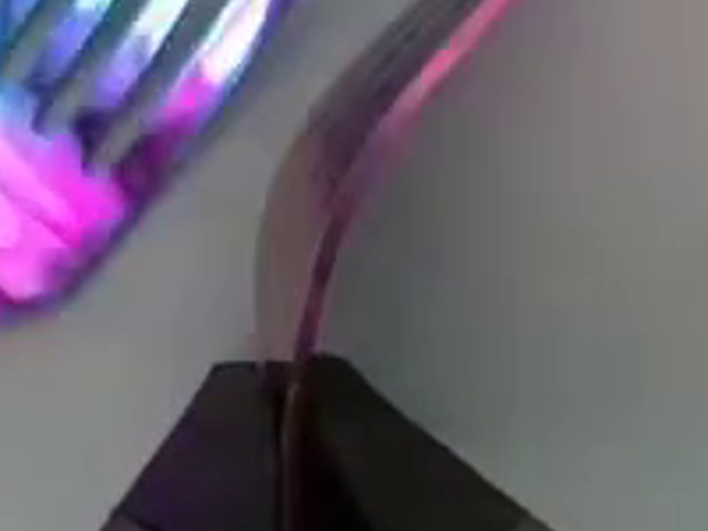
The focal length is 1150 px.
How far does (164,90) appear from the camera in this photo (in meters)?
0.108

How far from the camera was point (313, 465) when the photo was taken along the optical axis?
0.281 feet

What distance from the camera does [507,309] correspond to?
0.112m

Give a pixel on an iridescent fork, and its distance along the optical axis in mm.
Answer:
[426, 44], 107 mm

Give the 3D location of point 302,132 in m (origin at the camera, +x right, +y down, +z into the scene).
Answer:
(-0.005, -0.013, 0.110)

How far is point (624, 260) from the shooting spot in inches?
4.37

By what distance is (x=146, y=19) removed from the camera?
0.106 m

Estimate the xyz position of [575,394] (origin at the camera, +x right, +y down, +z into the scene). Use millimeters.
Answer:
(20, 12, 112)

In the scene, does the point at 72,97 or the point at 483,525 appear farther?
the point at 72,97

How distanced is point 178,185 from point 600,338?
0.138 feet

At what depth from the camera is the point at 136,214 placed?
0.110 meters

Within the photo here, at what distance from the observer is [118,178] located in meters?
0.109

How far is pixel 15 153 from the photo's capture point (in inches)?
4.21

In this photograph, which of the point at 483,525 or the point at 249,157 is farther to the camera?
the point at 249,157

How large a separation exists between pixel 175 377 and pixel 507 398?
0.032m

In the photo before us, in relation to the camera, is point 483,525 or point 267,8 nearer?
point 483,525

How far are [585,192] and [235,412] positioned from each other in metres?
0.041
